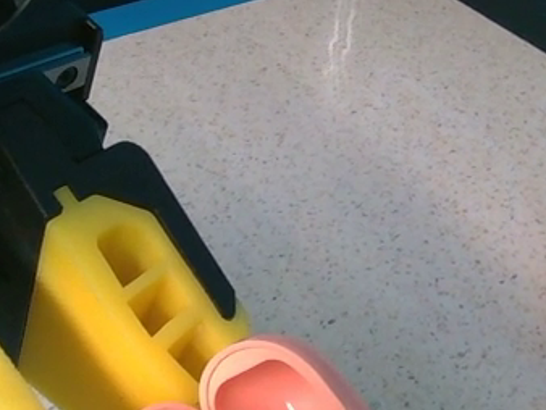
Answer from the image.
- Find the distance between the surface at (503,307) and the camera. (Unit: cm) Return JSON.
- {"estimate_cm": 43.7}
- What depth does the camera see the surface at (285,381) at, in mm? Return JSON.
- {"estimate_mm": 98}
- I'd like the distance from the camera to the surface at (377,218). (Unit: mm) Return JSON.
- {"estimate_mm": 491}
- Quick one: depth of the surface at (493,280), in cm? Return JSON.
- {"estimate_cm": 45.4}
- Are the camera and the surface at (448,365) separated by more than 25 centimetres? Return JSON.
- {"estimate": true}
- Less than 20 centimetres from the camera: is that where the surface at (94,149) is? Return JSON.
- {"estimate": true}
